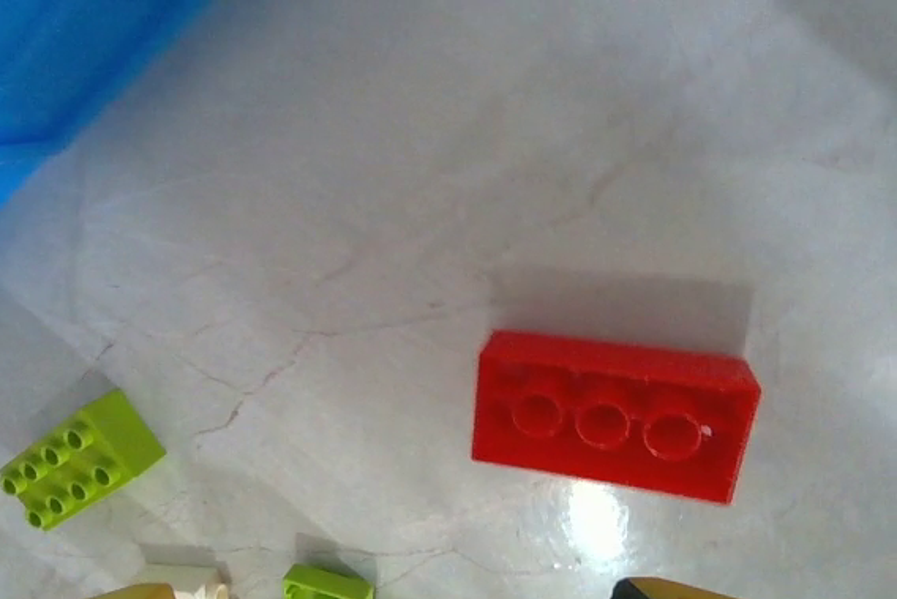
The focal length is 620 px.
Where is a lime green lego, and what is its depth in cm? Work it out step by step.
Position in the image: (105, 446)
Endpoints: (54, 428), (103, 496)
Span in the image = √((103 - 54)² + (496 - 428)²) = 84 px
Physical span ≈ 3.0 cm
Distance = focal length · physical span / span in the image = 620 · 3.0 / 84 = 22.1 cm
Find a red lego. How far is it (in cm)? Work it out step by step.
Position in the image: (607, 411)
Endpoints: (478, 386), (747, 434)
Span in the image = √((747 - 478)² + (434 - 386)²) = 273 px
Physical span ≈ 6.3 cm
Distance = focal length · physical span / span in the image = 620 · 6.3 / 273 = 14.3 cm
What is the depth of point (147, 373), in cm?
22.5
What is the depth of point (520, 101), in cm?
15.2
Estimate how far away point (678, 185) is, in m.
0.148
